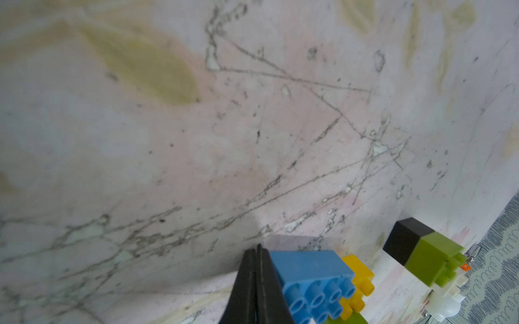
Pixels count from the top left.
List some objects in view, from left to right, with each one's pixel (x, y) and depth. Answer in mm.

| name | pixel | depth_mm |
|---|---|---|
| blue toy brick | [313, 283] | 94 |
| yellow toy brick | [362, 279] | 129 |
| black toy brick | [403, 237] | 161 |
| green toy brick | [435, 258] | 142 |

